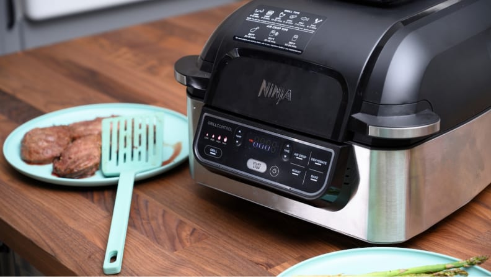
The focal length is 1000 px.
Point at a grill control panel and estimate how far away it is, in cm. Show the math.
Position in the image: (264, 155)
Edges: (196, 133), (331, 176)
Apparent span = √((331 - 196)² + (176 - 133)²) = 142 px
Real span ≈ 17.6 cm
Depth = focal length × real span / apparent span = 1000 × 17.6 / 142 = 123.9 cm
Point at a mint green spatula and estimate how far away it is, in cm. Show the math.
Position in the image: (125, 163)
Edges: (109, 273), (137, 115)
Apparent span = √((137 - 109)² + (273 - 115)²) = 160 px
Real span ≈ 22.4 cm
Depth = focal length × real span / apparent span = 1000 × 22.4 / 160 = 140.0 cm
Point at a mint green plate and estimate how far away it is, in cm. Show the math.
Position in the image: (90, 112)
Edges: (3, 149), (187, 133)
Apparent span = √((187 - 3)² + (149 - 133)²) = 185 px
Real span ≈ 27.8 cm
Depth = focal length × real span / apparent span = 1000 × 27.8 / 185 = 150.3 cm
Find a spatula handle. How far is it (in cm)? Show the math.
Position in the image: (118, 225)
Edges: (111, 273), (127, 171)
Apparent span = √((127 - 111)² + (273 - 171)²) = 103 px
Real span ≈ 13.2 cm
Depth = focal length × real span / apparent span = 1000 × 13.2 / 103 = 128.2 cm
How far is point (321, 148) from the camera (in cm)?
119.1
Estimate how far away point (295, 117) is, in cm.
121.5
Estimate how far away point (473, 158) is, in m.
1.264
